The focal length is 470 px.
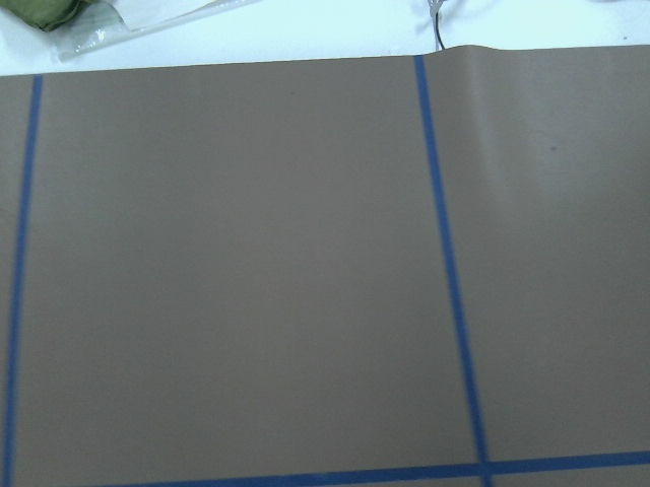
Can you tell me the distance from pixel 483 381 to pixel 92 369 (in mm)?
338

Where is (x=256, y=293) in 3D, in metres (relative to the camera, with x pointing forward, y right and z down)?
(0.426, -0.062, 0.043)

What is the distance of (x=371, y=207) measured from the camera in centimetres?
44.9

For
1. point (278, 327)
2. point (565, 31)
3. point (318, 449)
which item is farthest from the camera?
point (565, 31)

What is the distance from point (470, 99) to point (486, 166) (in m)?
0.074

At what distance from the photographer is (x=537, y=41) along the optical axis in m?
0.599

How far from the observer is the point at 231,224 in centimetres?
44.4

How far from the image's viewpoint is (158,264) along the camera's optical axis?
1.425 ft

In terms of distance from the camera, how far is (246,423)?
0.396 m

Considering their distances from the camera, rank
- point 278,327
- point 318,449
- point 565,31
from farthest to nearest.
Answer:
point 565,31 → point 278,327 → point 318,449

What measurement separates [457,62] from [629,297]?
283 millimetres

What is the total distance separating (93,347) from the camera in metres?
0.414

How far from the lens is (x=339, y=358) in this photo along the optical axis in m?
0.411

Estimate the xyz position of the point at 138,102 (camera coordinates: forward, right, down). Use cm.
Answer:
(48.0, -19.0, -14.6)

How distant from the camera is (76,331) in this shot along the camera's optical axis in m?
0.418

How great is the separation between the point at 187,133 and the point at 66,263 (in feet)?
0.548

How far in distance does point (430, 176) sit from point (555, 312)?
0.553ft

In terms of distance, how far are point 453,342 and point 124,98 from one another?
400 millimetres

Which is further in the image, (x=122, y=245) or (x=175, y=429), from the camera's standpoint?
(x=122, y=245)

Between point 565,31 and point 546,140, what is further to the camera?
point 565,31

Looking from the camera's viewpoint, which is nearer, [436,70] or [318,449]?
[318,449]

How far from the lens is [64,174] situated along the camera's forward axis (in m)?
0.459

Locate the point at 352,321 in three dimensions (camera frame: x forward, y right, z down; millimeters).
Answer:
(420, 24, 67)
